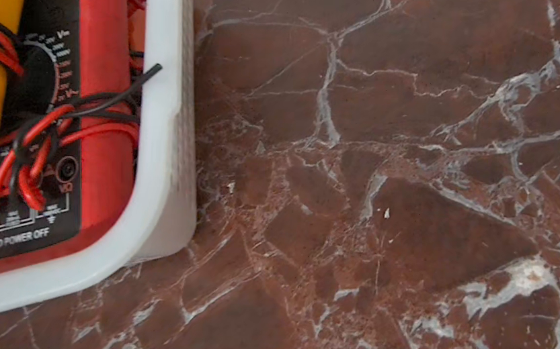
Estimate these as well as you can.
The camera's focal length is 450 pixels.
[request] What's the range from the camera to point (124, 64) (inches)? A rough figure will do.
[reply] ~10 inches
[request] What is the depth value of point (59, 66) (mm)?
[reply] ~251 millimeters
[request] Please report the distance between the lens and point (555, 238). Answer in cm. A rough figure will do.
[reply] ~23 centimeters
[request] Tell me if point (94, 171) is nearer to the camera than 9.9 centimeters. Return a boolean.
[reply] false
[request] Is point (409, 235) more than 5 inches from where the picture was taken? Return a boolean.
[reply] true
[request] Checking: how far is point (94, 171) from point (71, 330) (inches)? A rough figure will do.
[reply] ~5 inches
